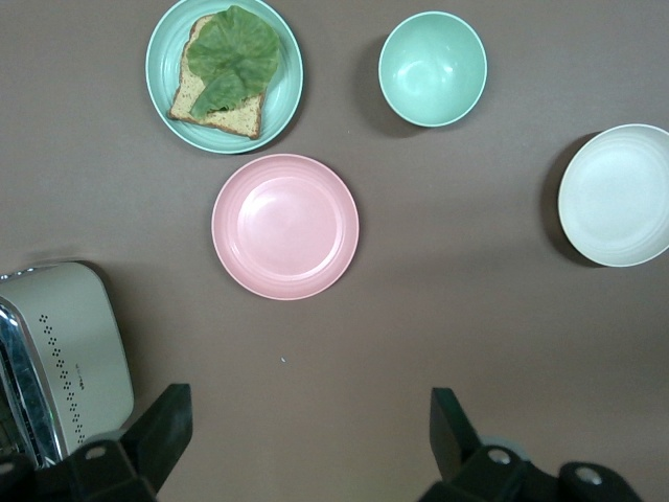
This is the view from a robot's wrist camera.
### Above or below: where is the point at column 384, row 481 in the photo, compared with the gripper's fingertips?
In the photo, the point at column 384, row 481 is below the gripper's fingertips.

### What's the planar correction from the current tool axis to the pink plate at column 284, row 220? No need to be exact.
It's 6 centimeters left and 8 centimeters up.

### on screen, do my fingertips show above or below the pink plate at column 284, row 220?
In the frame, the fingertips are below the pink plate at column 284, row 220.

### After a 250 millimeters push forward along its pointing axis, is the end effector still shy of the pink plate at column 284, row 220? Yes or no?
Yes.

